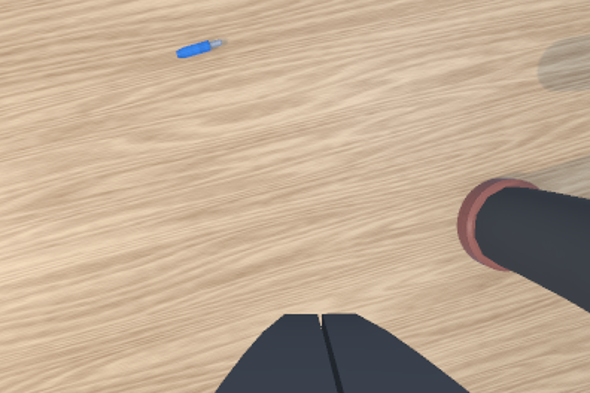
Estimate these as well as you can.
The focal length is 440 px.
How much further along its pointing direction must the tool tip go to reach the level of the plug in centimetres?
31.2
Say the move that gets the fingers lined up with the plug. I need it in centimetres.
left 7.4 and up 4.4
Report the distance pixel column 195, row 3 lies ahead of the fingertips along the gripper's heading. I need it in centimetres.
33.0
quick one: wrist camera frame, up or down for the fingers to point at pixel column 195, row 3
up
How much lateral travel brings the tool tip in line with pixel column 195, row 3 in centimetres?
left 7.6
